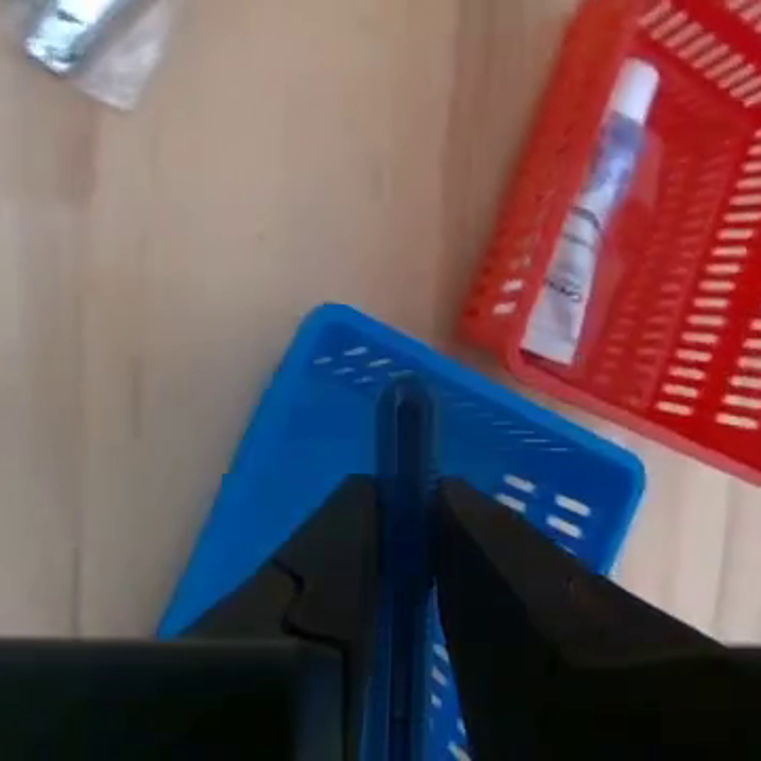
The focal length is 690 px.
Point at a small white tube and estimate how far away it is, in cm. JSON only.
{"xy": [552, 337], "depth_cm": 23.8}
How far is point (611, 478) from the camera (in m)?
0.199
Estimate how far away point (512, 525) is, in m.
0.085
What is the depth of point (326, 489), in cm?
22.5
